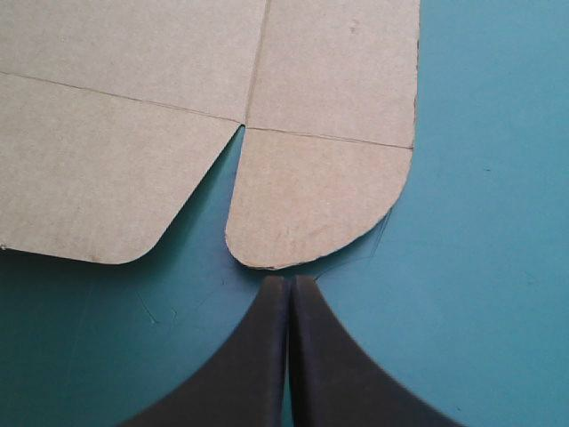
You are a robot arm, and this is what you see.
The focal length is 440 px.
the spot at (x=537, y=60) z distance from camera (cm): 26.7
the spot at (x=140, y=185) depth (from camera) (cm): 22.8
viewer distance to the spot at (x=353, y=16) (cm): 27.7
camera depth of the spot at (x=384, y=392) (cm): 6.9
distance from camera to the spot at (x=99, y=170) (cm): 23.0
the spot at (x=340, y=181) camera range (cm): 23.3
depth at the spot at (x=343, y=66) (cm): 26.3
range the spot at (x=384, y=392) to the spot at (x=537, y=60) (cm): 26.5
